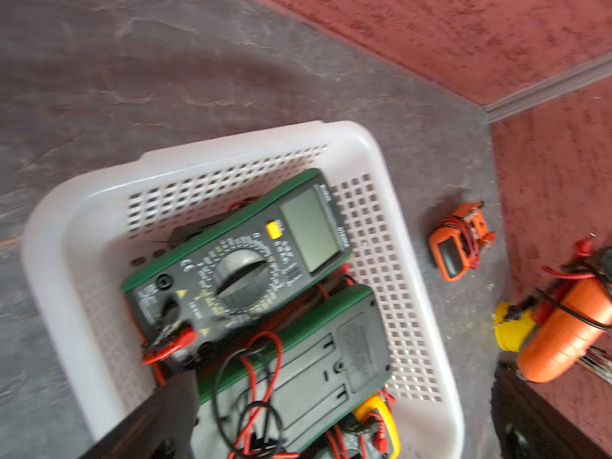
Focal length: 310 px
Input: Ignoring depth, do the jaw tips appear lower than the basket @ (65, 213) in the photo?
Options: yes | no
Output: yes
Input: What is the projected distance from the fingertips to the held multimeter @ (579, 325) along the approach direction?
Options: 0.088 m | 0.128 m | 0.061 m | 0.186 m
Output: 0.128 m
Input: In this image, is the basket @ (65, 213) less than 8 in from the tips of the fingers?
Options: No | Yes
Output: Yes
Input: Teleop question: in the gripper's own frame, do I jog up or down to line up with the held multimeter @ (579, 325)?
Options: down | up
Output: down
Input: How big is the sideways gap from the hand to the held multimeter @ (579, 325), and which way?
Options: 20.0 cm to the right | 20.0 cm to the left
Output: 20.0 cm to the right
